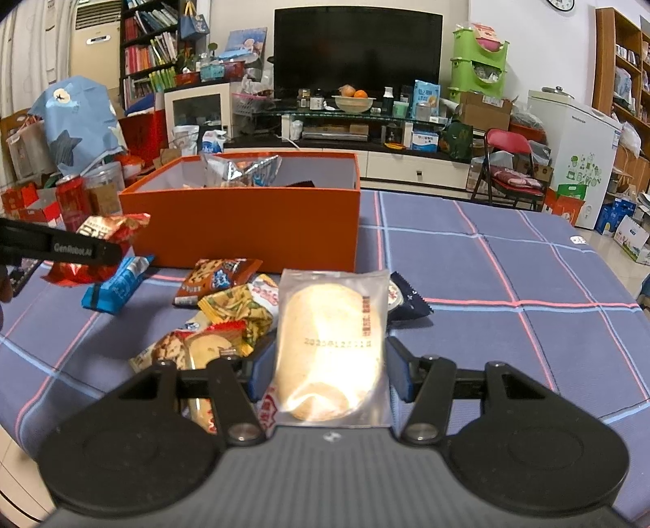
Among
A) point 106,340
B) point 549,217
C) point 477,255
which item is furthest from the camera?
point 549,217

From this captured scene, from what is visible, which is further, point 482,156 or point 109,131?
point 482,156

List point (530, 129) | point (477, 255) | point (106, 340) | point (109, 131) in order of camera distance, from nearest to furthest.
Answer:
point (106, 340), point (477, 255), point (109, 131), point (530, 129)

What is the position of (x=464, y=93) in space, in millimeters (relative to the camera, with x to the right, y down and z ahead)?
(763, -1050, 1463)

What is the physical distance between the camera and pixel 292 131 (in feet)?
5.022

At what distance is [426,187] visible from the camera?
1.573 metres

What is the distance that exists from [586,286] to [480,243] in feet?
0.623

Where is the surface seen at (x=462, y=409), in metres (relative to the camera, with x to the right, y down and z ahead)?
(0.098, 0.108, 0.200)

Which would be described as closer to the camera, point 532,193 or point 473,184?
point 532,193

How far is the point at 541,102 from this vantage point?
1.412 metres

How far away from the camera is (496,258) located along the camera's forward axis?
39.0cm

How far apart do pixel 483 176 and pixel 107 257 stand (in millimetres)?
1569

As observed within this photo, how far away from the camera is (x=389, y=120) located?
4.884ft

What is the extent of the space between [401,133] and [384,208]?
1249mm

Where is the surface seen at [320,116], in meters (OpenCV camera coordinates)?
(-0.084, -0.828, 1.490)

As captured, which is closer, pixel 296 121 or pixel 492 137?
pixel 492 137

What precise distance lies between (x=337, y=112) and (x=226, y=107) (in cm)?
65.9

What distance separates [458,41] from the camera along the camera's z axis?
1430 millimetres

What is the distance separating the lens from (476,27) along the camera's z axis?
4.261 ft

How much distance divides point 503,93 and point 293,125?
149.1 cm

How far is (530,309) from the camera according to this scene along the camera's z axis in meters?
0.299

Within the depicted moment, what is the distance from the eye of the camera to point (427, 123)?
4.754 feet

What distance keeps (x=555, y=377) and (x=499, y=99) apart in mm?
1724
